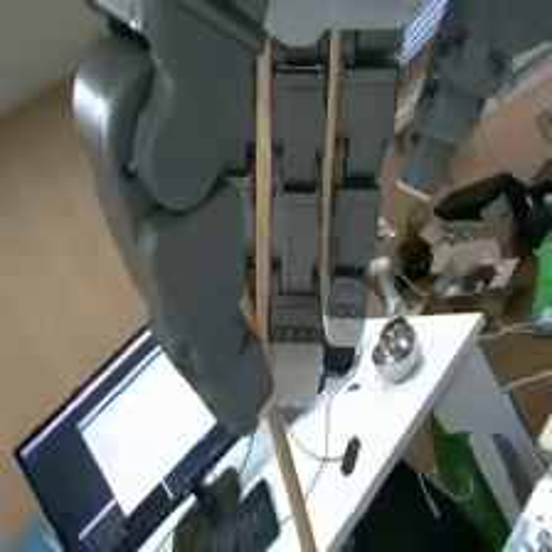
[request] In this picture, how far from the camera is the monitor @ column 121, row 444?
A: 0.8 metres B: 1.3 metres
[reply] A
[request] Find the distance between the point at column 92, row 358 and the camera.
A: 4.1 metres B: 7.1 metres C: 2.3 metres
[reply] C
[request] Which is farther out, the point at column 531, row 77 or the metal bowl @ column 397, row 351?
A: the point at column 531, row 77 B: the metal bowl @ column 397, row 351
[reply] A
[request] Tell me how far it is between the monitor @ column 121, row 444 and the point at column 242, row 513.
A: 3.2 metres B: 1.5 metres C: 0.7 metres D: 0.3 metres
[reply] D
